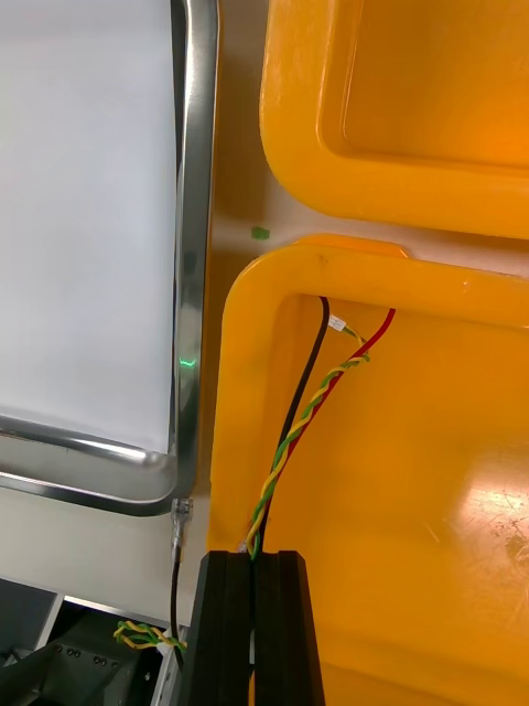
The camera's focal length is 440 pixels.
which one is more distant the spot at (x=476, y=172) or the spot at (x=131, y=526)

spot at (x=131, y=526)

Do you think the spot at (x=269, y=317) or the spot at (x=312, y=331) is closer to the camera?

spot at (x=269, y=317)

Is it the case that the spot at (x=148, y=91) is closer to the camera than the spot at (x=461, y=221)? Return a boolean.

false

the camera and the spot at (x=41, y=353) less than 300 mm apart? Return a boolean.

true

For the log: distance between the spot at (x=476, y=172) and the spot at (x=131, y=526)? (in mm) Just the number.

271

